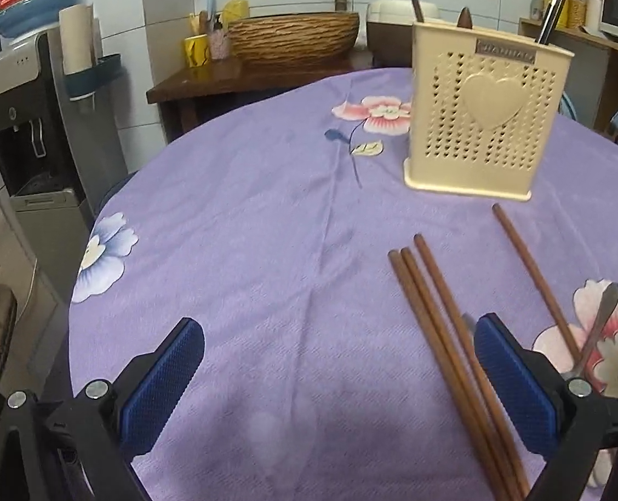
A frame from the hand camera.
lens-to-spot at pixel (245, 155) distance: 37 centimetres
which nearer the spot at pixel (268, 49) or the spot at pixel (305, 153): the spot at pixel (305, 153)
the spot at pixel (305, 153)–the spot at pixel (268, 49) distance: 55 centimetres
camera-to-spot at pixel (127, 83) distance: 78 centimetres
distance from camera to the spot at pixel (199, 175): 34 centimetres
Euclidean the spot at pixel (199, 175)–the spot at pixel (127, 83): 72 centimetres
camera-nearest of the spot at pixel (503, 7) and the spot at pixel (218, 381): the spot at pixel (218, 381)
